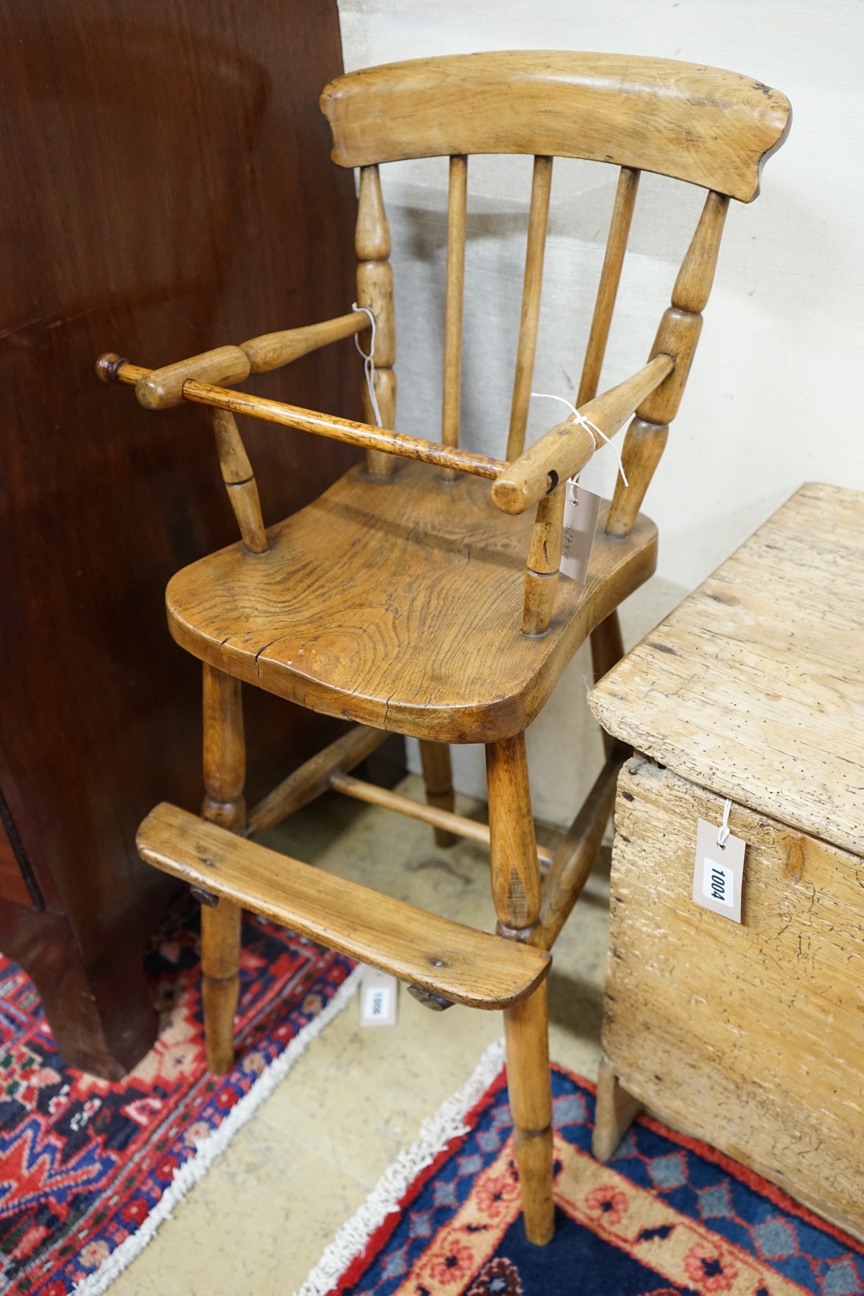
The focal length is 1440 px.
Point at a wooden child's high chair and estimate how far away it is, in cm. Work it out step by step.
Position in the image: (442, 551)
Edges: (224, 1068), (551, 61)
Size in the image = sqrt((551 - 224)**2 + (1068 - 61)**2) = 1059 px
Real size ~ 80.7 cm
Depth = focal length * real size / size in the image = 1440 * 80.7 / 1059 = 109.7 cm
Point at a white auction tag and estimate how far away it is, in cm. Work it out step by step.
Position in the image: (718, 871)
Edges: (711, 823), (724, 917)
Size in the image = sqrt((724 - 711)**2 + (917 - 823)**2) = 95 px
Real size ~ 6.4 cm
Depth = focal length * real size / size in the image = 1440 * 6.4 / 95 = 97.0 cm
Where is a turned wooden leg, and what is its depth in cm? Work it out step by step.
Position in the image: (533, 1010)
Edges: (505, 742), (540, 1243)
Size in the image = sqrt((540 - 505)**2 + (1243 - 742)**2) = 502 px
Real size ~ 38.0 cm
Depth = focal length * real size / size in the image = 1440 * 38.0 / 502 = 109.0 cm
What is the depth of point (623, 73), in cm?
106.6
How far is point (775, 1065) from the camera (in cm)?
105.1
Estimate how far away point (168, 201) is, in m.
1.141
